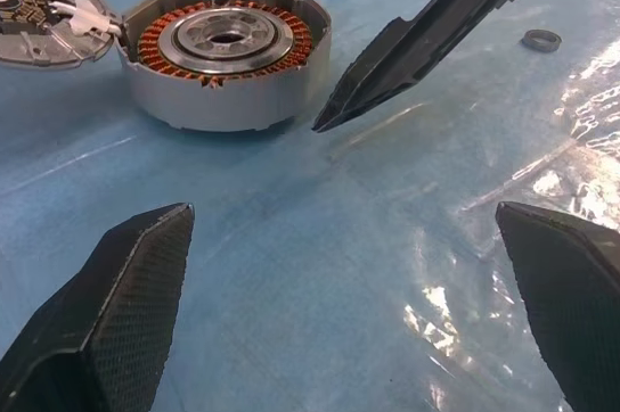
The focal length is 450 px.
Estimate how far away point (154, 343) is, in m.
0.079
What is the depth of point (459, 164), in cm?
18.9
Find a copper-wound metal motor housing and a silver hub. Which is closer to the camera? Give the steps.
Copper-wound metal motor housing: pixel (217, 85), depth ≈ 17.4 cm
Silver hub: pixel (219, 40), depth ≈ 20.4 cm
Comparison: 17.4 < 20.4
Answer: copper-wound metal motor housing
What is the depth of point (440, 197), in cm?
17.5
